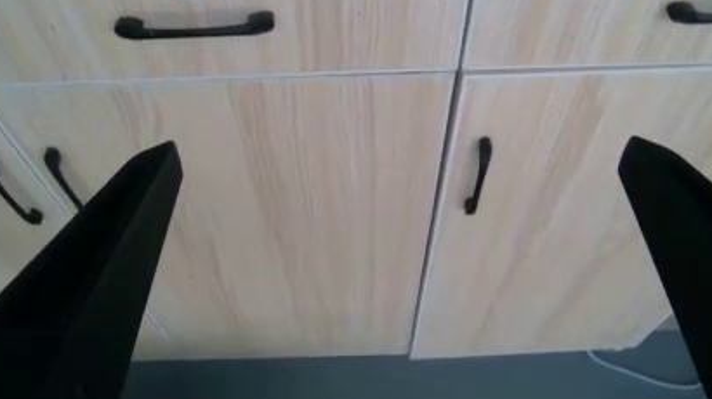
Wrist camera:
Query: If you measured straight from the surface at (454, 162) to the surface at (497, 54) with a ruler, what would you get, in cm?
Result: Approximately 15.1 centimeters.
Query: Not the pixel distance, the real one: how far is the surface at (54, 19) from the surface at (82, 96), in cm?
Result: Approximately 8.4 centimeters.
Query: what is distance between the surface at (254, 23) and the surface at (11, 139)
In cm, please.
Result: Approximately 29.2 centimeters.
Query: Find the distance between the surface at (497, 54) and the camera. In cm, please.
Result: Approximately 49.3 centimeters.
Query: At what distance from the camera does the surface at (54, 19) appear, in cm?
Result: Approximately 43.8 centimeters.
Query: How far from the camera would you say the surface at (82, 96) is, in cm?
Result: Approximately 50.6 centimeters.
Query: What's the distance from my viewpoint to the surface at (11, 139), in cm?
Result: Approximately 55.4 centimeters.
